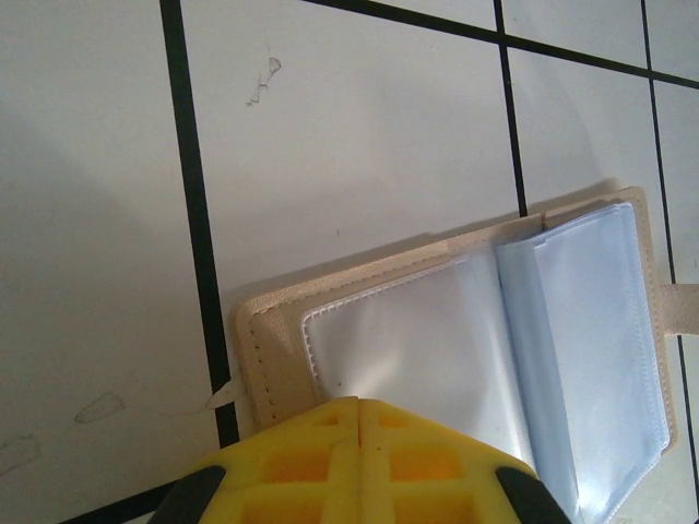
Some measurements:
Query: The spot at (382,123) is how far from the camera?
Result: Approximately 10.8 cm
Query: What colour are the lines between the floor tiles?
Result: The lines between the tiles are a very dark colour, close to black.
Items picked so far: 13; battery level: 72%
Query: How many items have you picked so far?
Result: I have picked 13 items so far.
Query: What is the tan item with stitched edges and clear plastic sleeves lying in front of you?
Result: It is an open card holder or small wallet.
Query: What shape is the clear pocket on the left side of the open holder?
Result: Rectangular with rounded corners
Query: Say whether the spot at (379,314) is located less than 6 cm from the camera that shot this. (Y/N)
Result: N
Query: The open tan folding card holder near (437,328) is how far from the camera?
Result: Approximately 11.4 cm
